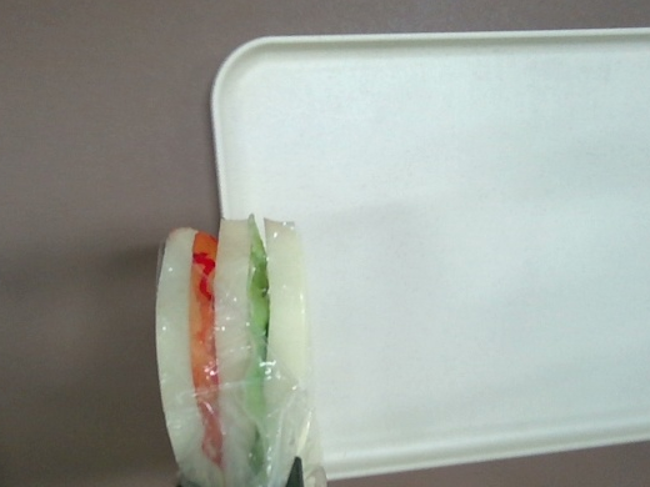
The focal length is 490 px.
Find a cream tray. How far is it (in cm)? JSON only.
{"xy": [468, 237], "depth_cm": 30.3}
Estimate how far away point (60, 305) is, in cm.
28.4
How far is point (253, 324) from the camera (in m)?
0.163
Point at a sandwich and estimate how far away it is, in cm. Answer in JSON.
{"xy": [234, 349], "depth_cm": 15.7}
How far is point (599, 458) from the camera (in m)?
0.360
